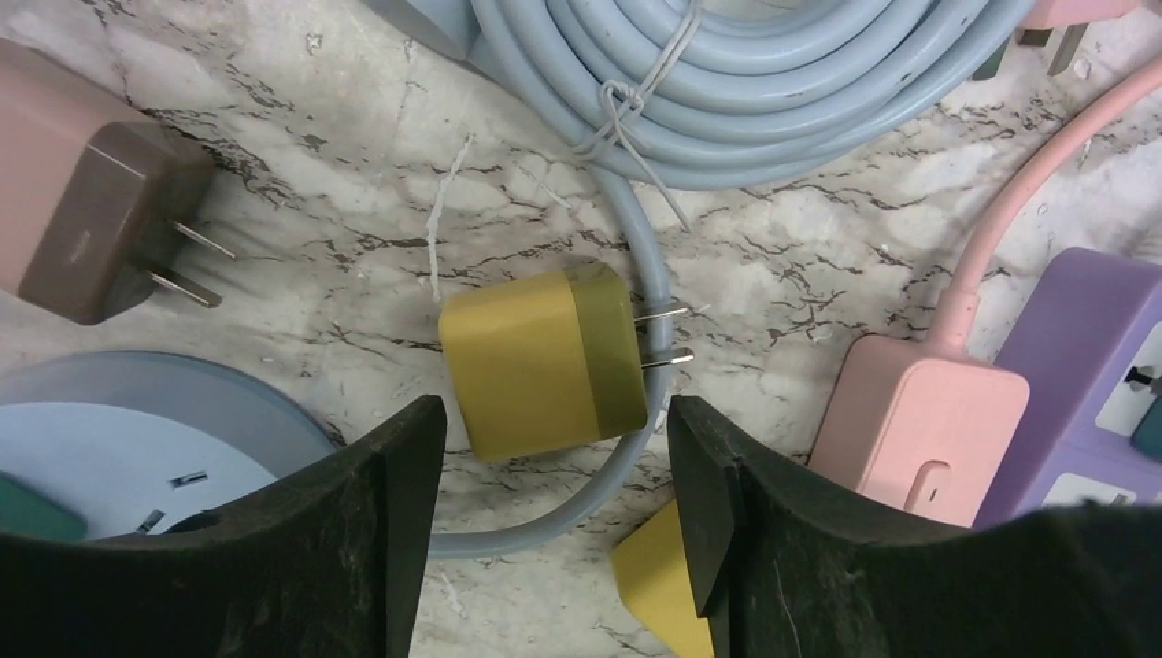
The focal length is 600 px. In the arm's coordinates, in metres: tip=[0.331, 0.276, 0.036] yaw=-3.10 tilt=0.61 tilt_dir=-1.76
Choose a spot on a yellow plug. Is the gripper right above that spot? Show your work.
Yellow plug: at (540, 359)
Going straight down, the gripper lands at: (558, 406)
Offset right in the image: about -0.004 m
Offset up in the image: about 0.014 m
Image right, in the arm's axes = (cos(yaw), sin(yaw)) = (cos(-3.10), sin(-3.10)) = (-0.999, -0.042)
Image up, in the arm's axes = (-sin(yaw), cos(yaw)) = (0.042, -0.999)
Move = offset right * image right + offset up * image up = -0.004 * (-0.999, -0.042) + 0.014 * (0.042, -0.999) = (0.005, -0.014) m
Goal = tip + move = (0.331, 0.276) + (0.005, -0.014) = (0.336, 0.262) m
Distance to move = sqrt(0.005^2 + (-0.014)^2) = 0.015 m
Lined up (within 0.02 m)? 0.015 < 0.02, so yes
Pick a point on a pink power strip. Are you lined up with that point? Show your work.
Pink power strip: at (917, 427)
Going straight down, the gripper lands at: (558, 406)
Offset right in the image: about 0.098 m
Offset up in the image: about -0.011 m
Image right, in the arm's axes = (cos(yaw), sin(yaw)) = (cos(-3.10), sin(-3.10)) = (-0.999, -0.042)
Image up, in the arm's axes = (-sin(yaw), cos(yaw)) = (0.042, -0.999)
Move = offset right * image right + offset up * image up = 0.098 * (-0.999, -0.042) + (-0.011) * (0.042, -0.999) = (-0.098, 0.007) m
Goal = tip + move = (0.331, 0.276) + (-0.098, 0.007) = (0.233, 0.283) m
Distance to move = sqrt((-0.098)^2 + 0.007^2) = 0.098 m
Lined up (within 0.02 m)? 0.098 >= 0.02, so no
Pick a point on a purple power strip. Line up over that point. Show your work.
Purple power strip: at (1084, 370)
Going straight down, the gripper lands at: (558, 406)
Offset right in the image: about 0.150 m
Offset up in the image: about 0.001 m
Image right, in the arm's axes = (cos(yaw), sin(yaw)) = (cos(-3.10), sin(-3.10)) = (-0.999, -0.042)
Image up, in the arm's axes = (-sin(yaw), cos(yaw)) = (0.042, -0.999)
Move = offset right * image right + offset up * image up = 0.150 * (-0.999, -0.042) + 0.001 * (0.042, -0.999) = (-0.150, -0.007) m
Goal = tip + move = (0.331, 0.276) + (-0.150, -0.007) = (0.181, 0.269) m
Distance to move = sqrt((-0.150)^2 + (-0.007)^2) = 0.150 m
Lined up already (within 0.02 m)? 0.150 >= 0.02, so no
